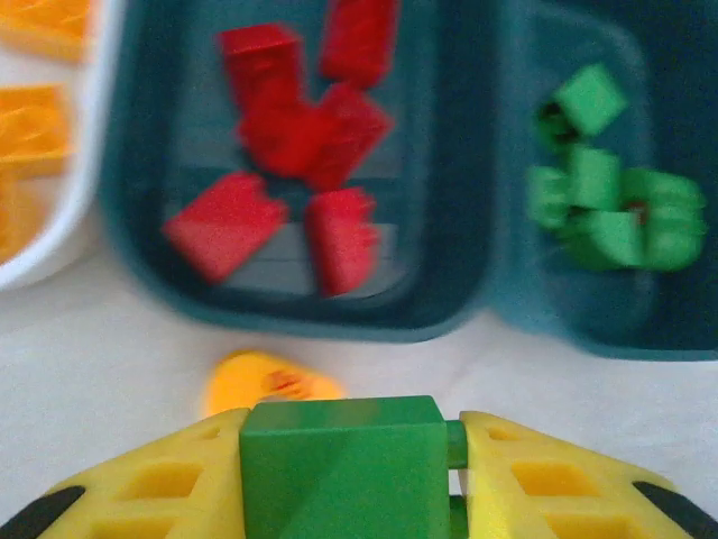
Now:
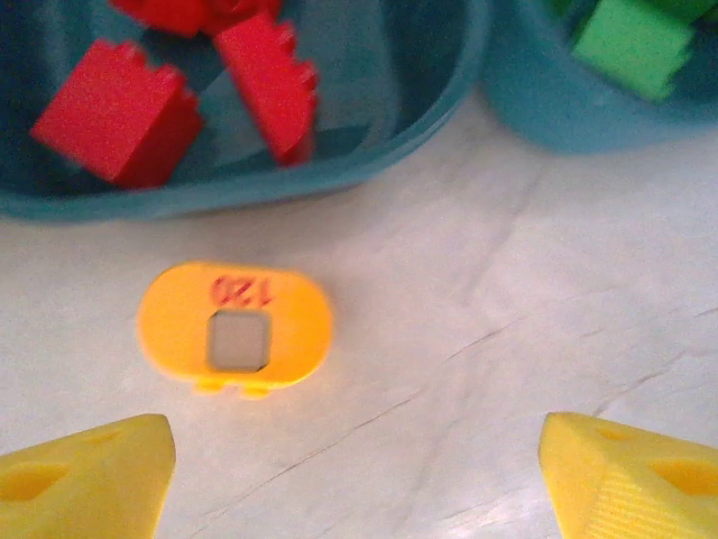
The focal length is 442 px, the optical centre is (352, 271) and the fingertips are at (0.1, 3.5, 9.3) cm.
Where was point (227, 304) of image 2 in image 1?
[274, 392]
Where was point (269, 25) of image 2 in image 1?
[359, 196]
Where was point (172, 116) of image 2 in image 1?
[263, 235]
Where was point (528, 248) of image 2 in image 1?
[477, 386]
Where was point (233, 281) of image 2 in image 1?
[285, 376]
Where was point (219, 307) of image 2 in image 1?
[267, 393]
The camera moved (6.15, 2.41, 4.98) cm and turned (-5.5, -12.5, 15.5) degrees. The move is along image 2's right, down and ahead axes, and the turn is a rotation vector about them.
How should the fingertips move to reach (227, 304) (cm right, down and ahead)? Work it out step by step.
In image 1: (274, 392)
Lens distortion: small
With the camera's turn undone = (274, 392) rotated by (5.5, 12.5, -15.5) degrees = (399, 350)
Shift in x = 399 − 227 = 172 px
Pixels from centre = 399 − 352 = 47 px
Depth = (focal length × move right − pixels from centre × move ahead) / shift = (442 × 6.15 − 47 × 4.98) / 172 = (2718.3 − 234.06) / 172 = 2484.24 / 172 = 14.4 cm
Right of the camera = (x − centre x) × depth / focal length = (227 − 352) × 14.4 / 442 = -4.1 cm
Down from the camera = (y − centre y) × depth / focal length = (304 − 271) × 14.4 / 442 = 1.1 cm
From the fingertips = (right, down, depth) − fingertips = (-4.1, 1.1, 14.4) − (0.1, 3.5, 9.3) = (-4.2, -2.4, 5.1) cm
Would the fingertips close on that exact spot? no
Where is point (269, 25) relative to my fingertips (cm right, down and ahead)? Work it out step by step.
In image 1: (359, 196)
Lens distortion: small
With the camera's turn undone = (359, 196) rotated by (5.5, 12.5, -15.5) degrees = (430, 137)
Shift in x = 430 − 269 = 161 px
Pixels from centre = 430 − 352 = 78 px
Depth = (focal length × move right − pixels from centre × move ahead) / shift = (442 × 6.15 − 78 × 4.98) / 161 = (2718.3 − 388.44) / 161 = 2329.86 / 161 = 14.5 cm
Right of the camera = (x − centre x) × depth / focal length = (269 − 352) × 14.5 / 442 = -2.7 cm
Down from the camera = (y − centre y) × depth / focal length = (25 − 271) × 14.5 / 442 = -8.1 cm
From the fingertips = (right, down, depth) − fingertips = (-2.7, -8.1, 14.5) − (0.1, 3.5, 9.3) = (-2.8, -11.6, 5.2) cm
Would the fingertips close on that exact spot? no
